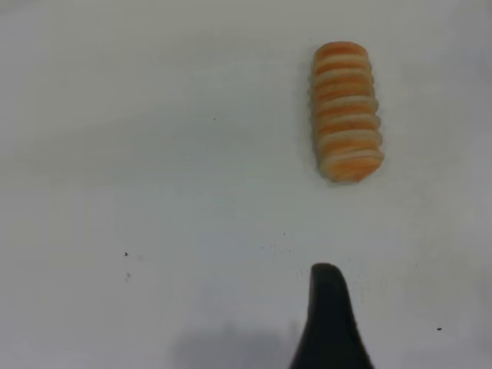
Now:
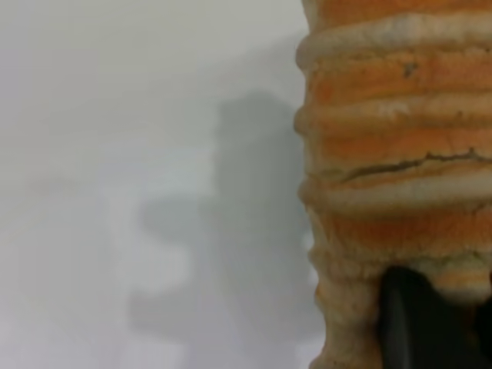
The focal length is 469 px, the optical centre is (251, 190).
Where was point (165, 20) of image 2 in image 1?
out of view
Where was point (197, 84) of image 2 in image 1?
[340, 12]
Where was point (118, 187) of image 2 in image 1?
[282, 62]
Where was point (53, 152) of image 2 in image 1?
[247, 38]
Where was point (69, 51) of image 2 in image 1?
out of view
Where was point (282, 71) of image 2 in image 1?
[396, 11]
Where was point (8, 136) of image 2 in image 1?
[223, 25]
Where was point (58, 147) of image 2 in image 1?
[250, 35]
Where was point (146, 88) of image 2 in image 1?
[308, 10]
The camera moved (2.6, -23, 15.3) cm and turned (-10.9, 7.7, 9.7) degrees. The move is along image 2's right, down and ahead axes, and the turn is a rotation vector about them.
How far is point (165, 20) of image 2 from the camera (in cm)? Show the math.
In image 1: out of view, so can't triangulate
Estimated depth ≈ 34.2 cm
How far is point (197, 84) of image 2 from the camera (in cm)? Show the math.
In image 1: (340, 12)
Lens distortion: small
With the camera's turn undone = (340, 12) rotated by (10.9, -7.7, -9.7) degrees = (240, -105)
Parallax in y = -105 - 84 = -189 px
Pixels from centre = -105 - 190 = -295 px
Depth = (focal length × move down - pixels from centre × move ahead) / parallax = (469 × (-23) - (-295) × 15.3) / (-189) = (-10787 - (-4513.5)) / (-189) = -6273.5 / (-189) = 33.2 cm
